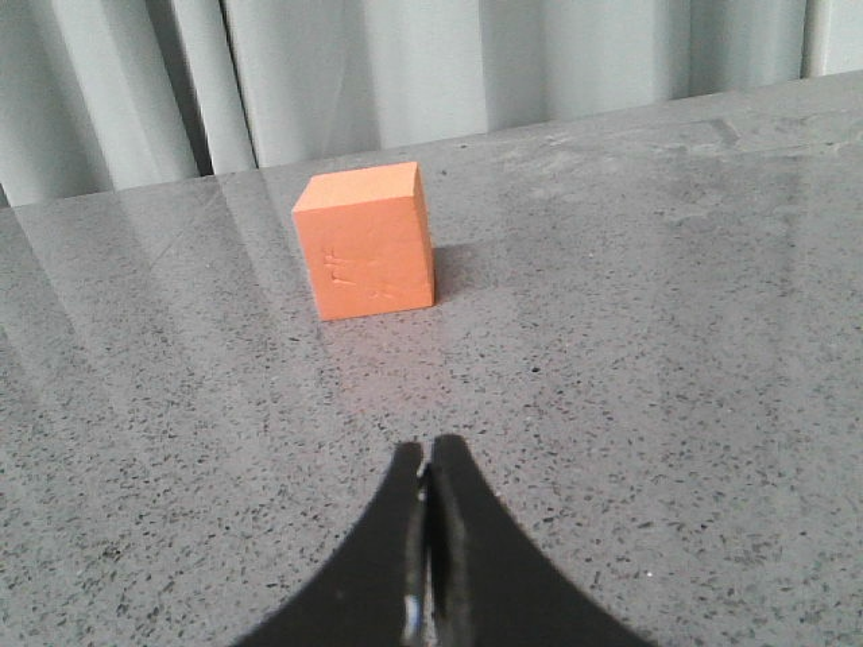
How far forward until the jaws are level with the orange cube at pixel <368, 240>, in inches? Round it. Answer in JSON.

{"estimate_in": 9}

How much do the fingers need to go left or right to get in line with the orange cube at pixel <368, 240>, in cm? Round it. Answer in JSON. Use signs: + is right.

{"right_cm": -3}

